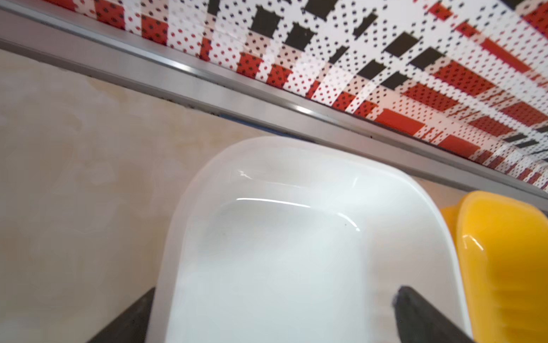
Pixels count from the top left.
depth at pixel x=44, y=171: 5.0 in.
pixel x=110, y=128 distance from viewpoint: 5.7 in.
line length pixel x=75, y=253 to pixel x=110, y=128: 2.7 in.
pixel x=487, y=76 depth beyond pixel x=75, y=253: 3.7 in.
